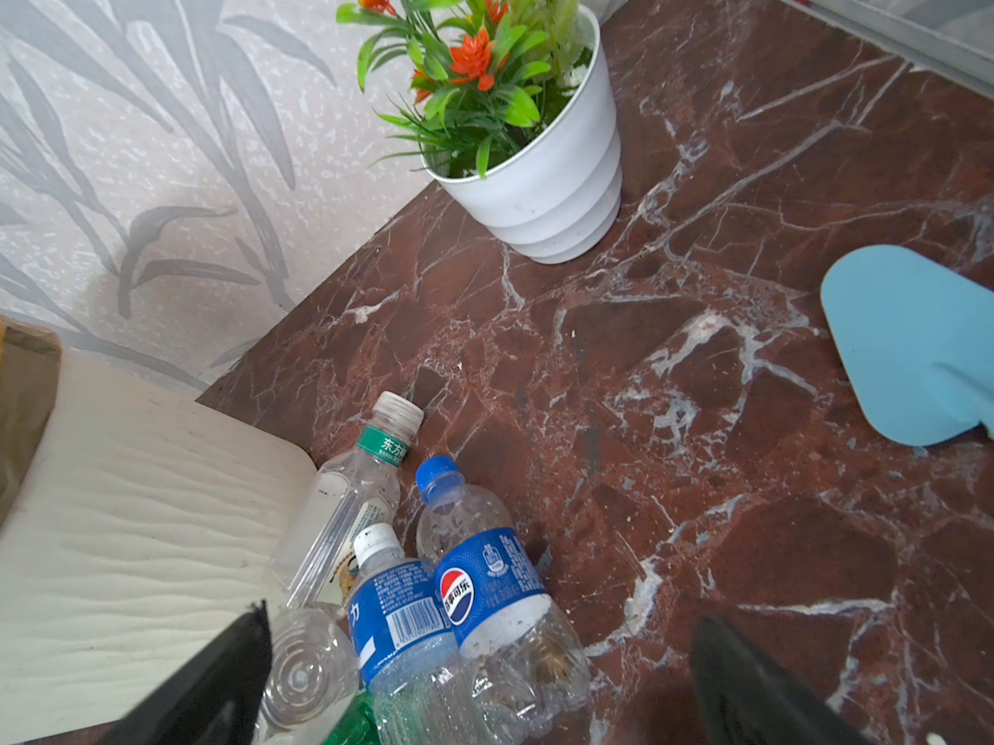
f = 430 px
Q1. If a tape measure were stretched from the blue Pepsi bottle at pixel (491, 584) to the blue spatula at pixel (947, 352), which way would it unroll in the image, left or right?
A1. right

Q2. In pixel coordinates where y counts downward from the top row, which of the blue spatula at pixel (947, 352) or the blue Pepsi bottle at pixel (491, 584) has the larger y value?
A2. the blue Pepsi bottle

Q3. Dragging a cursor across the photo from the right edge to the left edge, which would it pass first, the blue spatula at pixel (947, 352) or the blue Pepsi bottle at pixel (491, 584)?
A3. the blue spatula

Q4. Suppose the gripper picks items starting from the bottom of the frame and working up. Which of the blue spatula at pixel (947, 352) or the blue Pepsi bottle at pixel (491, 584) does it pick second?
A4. the blue spatula

